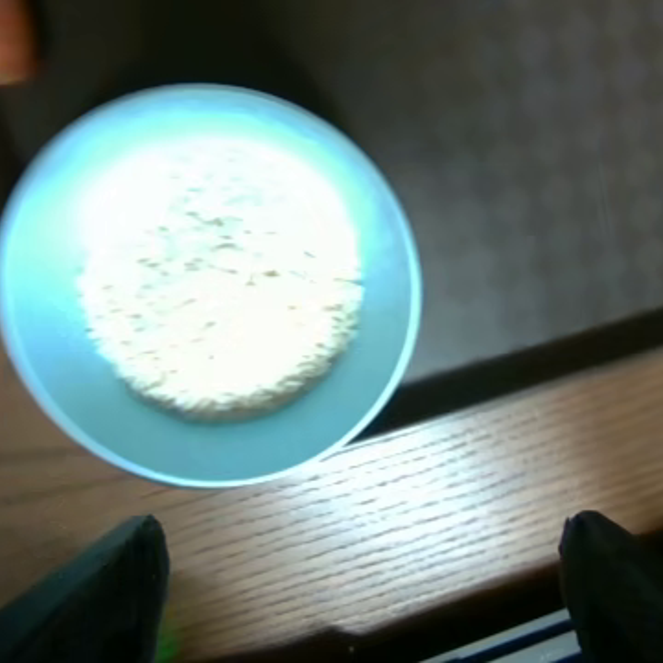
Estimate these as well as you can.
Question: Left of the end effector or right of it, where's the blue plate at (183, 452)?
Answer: left

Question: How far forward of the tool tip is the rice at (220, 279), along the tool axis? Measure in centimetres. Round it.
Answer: 12 centimetres

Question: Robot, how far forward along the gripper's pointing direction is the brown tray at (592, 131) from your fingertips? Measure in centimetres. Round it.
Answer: 16 centimetres

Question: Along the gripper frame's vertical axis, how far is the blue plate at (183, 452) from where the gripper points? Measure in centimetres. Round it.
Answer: 5 centimetres down

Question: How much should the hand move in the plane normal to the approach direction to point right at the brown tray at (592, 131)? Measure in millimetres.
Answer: 85 millimetres right, 41 millimetres up

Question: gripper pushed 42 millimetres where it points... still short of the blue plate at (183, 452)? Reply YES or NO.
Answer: YES

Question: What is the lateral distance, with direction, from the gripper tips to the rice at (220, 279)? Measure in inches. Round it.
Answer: 2 inches left

